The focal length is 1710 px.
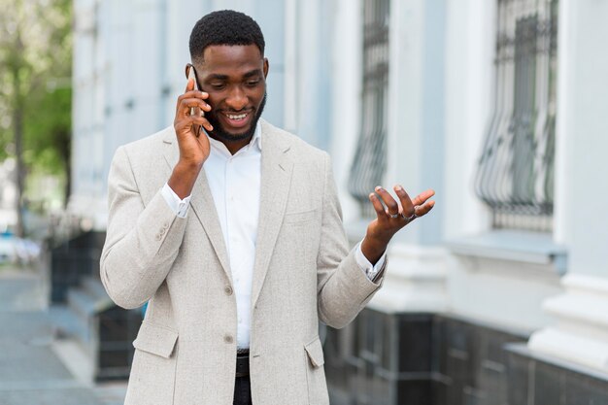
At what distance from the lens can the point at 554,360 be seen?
7.78 meters

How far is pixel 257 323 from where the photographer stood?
4.28 meters

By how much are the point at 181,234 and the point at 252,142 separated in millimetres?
483

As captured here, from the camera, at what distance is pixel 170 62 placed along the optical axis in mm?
20653

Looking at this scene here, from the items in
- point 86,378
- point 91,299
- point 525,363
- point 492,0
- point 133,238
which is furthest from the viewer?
point 91,299

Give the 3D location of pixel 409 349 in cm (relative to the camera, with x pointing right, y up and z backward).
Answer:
(67, -93, -1086)

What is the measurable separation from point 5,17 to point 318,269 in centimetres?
4116

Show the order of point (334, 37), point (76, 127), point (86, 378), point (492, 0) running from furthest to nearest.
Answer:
point (76, 127) → point (86, 378) → point (334, 37) → point (492, 0)

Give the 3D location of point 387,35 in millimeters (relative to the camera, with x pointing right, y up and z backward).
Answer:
(624, 1255, -12830)

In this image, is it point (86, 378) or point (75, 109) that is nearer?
point (86, 378)

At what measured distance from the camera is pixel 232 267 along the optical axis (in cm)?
431

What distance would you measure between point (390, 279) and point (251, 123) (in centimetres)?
747

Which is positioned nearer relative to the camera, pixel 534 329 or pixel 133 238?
pixel 133 238

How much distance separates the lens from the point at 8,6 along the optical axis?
44761mm

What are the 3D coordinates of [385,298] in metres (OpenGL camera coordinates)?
(0.54, -0.64, -11.38)

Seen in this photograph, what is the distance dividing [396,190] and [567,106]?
5035mm

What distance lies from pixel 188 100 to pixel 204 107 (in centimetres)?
5

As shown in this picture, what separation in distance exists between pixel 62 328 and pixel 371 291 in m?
19.3

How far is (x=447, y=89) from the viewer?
11.2m

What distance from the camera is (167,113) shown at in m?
21.9

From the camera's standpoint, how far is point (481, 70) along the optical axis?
10671mm

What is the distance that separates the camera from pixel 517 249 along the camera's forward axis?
31.1ft

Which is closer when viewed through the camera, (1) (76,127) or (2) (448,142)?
(2) (448,142)
